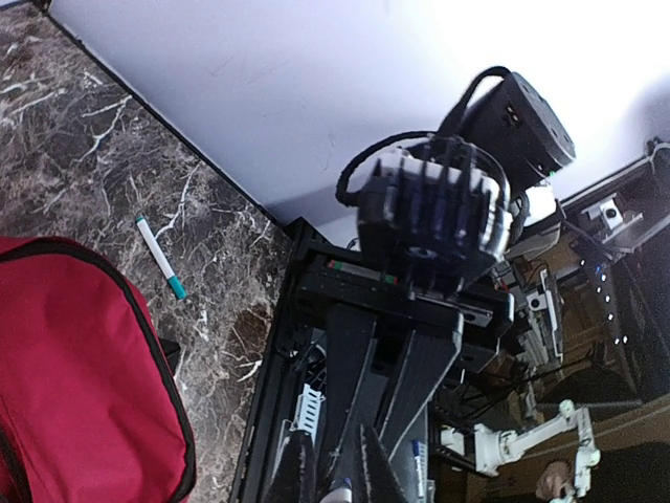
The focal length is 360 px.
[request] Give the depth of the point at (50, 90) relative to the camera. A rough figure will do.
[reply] 0.38 m.
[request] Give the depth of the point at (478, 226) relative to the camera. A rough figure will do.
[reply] 0.07 m.
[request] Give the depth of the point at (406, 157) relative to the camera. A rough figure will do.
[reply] 0.08 m.
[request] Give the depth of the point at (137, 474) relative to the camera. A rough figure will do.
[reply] 0.27 m.
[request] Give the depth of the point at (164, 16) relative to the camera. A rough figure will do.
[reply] 0.48 m.
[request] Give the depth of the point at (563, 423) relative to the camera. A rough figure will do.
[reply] 0.81 m.
